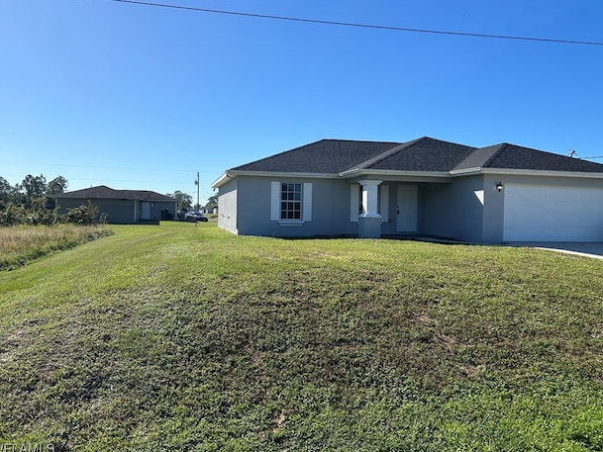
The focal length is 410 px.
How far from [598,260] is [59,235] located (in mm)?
19494

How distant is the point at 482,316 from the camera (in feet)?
18.3

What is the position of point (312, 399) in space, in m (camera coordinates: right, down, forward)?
(0.10, 1.67, 3.92)

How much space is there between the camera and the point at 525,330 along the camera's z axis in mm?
5267

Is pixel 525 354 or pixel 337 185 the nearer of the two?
pixel 525 354

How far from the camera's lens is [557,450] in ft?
11.0

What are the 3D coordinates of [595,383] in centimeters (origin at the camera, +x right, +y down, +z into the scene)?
(311, 167, 435)

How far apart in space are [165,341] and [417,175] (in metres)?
12.3

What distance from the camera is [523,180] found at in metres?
13.7

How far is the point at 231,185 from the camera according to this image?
19.5 metres

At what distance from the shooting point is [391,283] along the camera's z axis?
6544 millimetres

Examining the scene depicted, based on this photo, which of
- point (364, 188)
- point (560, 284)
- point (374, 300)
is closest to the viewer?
point (374, 300)

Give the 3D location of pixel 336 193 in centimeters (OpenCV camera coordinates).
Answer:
(141, -133, 1657)

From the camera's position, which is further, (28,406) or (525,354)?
(525,354)

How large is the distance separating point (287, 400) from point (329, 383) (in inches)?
19.8

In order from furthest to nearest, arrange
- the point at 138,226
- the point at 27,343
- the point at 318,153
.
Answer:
the point at 138,226
the point at 318,153
the point at 27,343

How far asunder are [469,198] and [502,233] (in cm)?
164

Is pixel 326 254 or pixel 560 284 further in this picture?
pixel 326 254

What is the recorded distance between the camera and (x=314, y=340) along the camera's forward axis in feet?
15.9

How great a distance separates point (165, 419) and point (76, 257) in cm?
1041

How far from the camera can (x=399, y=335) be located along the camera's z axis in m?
5.01

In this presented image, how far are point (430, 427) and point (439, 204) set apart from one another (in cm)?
1382

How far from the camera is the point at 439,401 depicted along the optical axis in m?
3.95
